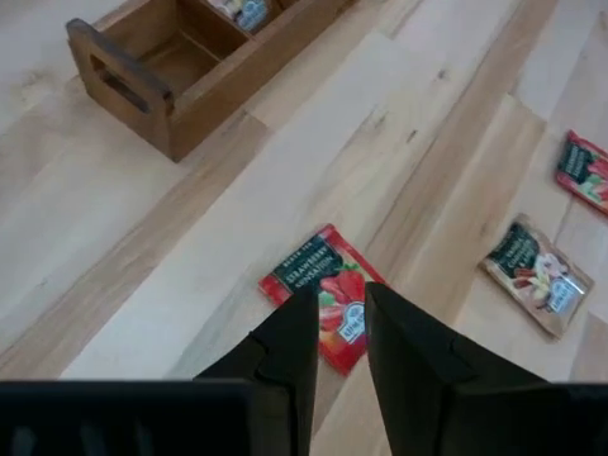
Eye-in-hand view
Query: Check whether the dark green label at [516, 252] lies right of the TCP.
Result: yes
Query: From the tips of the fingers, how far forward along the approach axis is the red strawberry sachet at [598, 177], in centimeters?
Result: 24.7 centimeters in the pointing direction.
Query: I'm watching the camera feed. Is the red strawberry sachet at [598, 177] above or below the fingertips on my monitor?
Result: In the shot, the red strawberry sachet at [598, 177] is above the fingertips.
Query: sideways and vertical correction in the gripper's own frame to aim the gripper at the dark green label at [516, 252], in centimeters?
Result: Go 14.3 centimeters to the right and 6.1 centimeters down.
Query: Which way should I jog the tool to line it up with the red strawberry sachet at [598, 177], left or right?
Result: Right.
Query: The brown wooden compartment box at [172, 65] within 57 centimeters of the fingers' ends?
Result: yes
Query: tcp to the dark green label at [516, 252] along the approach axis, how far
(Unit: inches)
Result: It's 7.1 inches.
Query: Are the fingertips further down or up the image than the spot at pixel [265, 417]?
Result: In the image, the fingertips appear further up.
